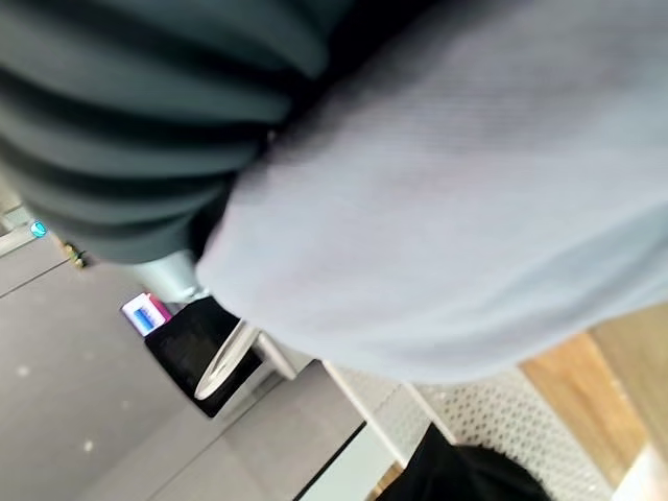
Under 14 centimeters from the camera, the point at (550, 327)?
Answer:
yep
